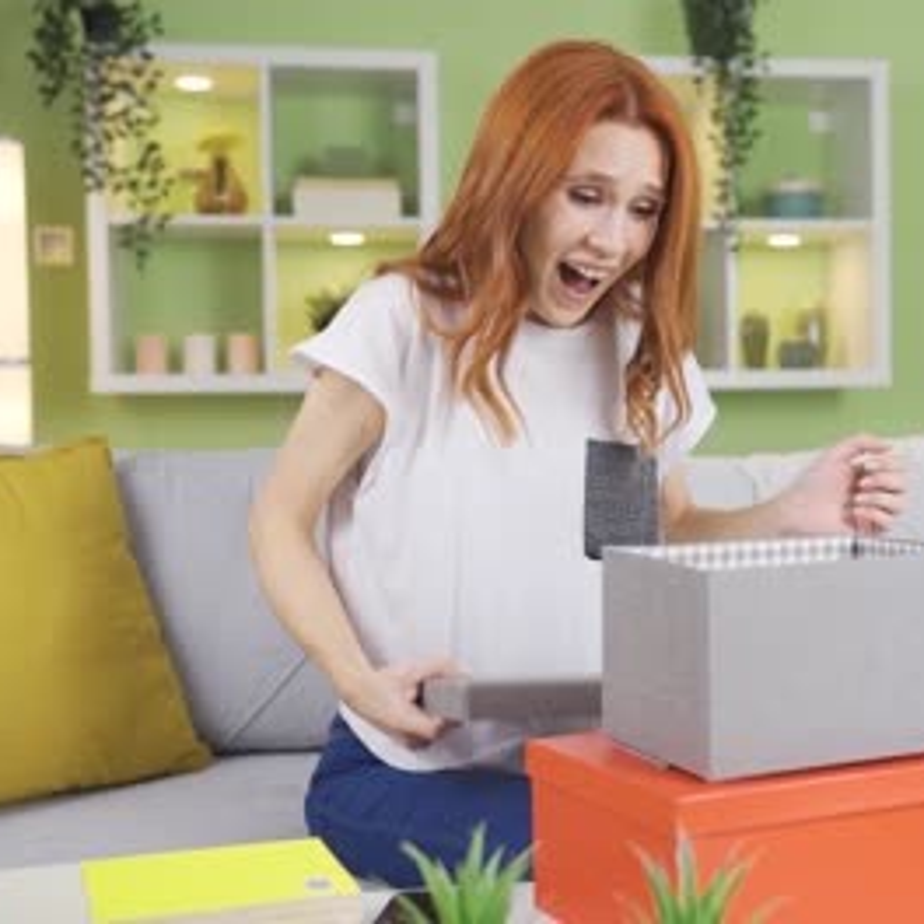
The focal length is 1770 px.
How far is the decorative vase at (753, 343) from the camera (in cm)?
426.6
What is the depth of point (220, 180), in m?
4.066
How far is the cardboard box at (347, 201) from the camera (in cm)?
404.7
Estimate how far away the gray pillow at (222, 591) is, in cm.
223.2
